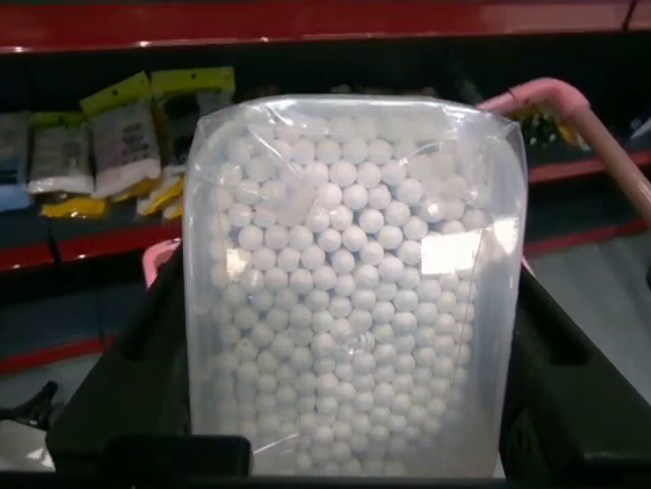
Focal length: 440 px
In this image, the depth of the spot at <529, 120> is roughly 112.8 centimeters.
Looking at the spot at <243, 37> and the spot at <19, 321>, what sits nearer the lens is the spot at <243, 37>.
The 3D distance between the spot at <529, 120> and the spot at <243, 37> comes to 88.1 centimeters.
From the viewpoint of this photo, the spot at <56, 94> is 80.3 centimeters away.
